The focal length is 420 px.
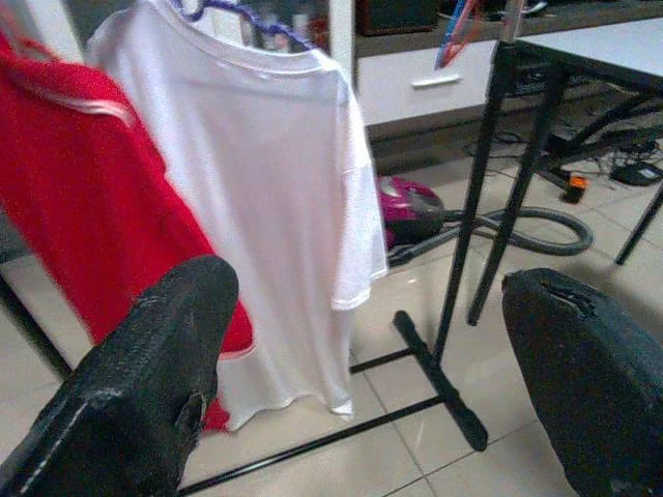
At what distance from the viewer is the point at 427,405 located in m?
0.932

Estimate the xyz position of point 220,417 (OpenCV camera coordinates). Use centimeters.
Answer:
(-23.1, 34.5, 85.2)

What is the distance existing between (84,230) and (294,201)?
226mm

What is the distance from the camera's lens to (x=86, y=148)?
366 millimetres

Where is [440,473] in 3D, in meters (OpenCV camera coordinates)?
(0.208, 0.446, 0.829)

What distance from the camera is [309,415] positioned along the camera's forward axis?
925mm

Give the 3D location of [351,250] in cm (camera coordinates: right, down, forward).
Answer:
(1.9, 0.4, 49.1)

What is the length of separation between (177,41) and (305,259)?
28.9 centimetres

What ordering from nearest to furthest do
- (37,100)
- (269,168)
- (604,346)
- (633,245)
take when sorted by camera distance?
(604,346) < (37,100) < (269,168) < (633,245)

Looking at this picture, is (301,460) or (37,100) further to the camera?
(301,460)

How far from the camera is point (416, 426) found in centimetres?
90.0

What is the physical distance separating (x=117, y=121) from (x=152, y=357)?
0.341 m

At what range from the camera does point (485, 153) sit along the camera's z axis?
0.682 m

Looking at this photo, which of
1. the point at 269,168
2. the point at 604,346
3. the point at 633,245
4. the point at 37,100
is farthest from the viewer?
the point at 633,245

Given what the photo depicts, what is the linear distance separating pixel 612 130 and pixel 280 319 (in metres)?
0.765

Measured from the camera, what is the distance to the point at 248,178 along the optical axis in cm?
52.1

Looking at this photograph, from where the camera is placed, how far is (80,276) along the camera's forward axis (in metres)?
0.482

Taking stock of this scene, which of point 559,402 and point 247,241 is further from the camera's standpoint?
point 247,241

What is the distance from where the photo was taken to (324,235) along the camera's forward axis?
51.8 cm

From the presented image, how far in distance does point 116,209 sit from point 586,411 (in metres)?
0.404

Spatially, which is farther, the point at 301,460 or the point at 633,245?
the point at 633,245

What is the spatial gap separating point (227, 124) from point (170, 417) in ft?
1.498

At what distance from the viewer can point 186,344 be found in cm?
7.2
